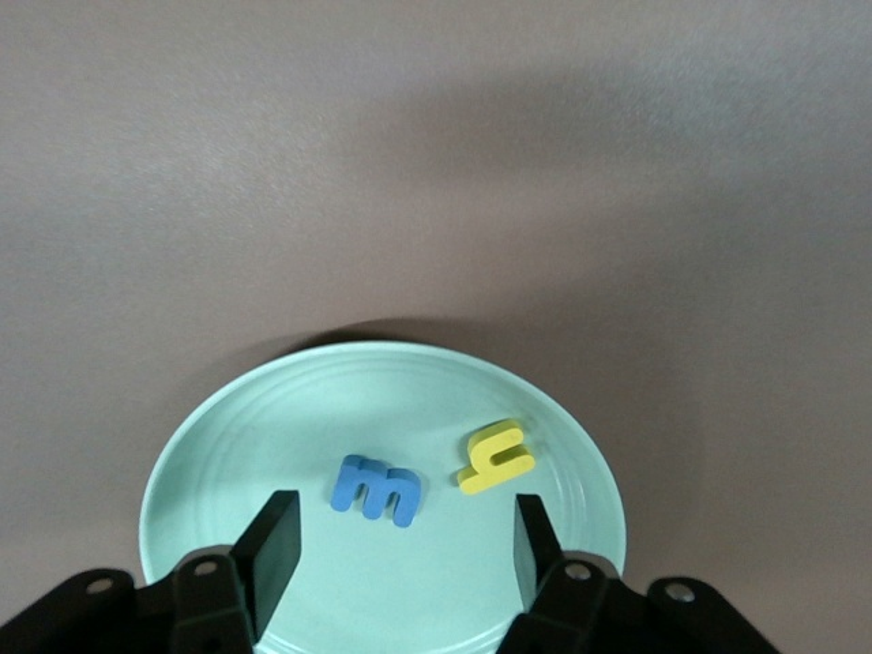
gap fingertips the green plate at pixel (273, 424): 8.5 cm
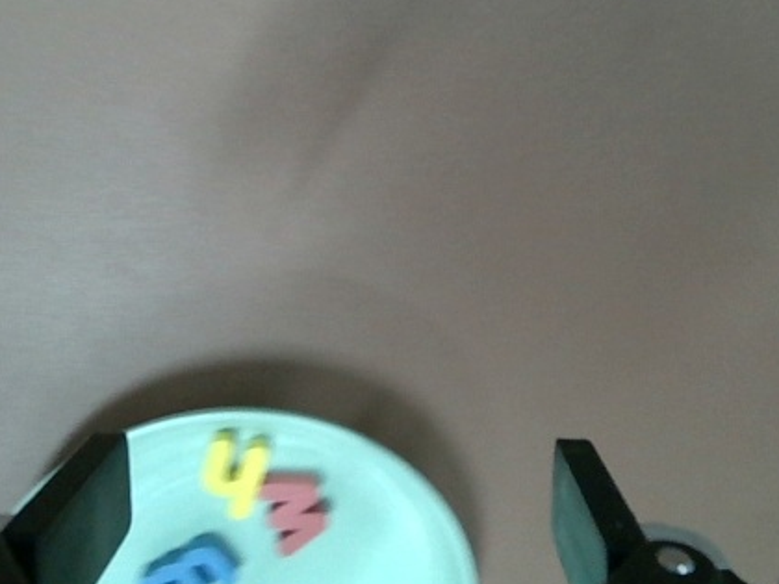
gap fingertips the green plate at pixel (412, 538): 16.8 cm
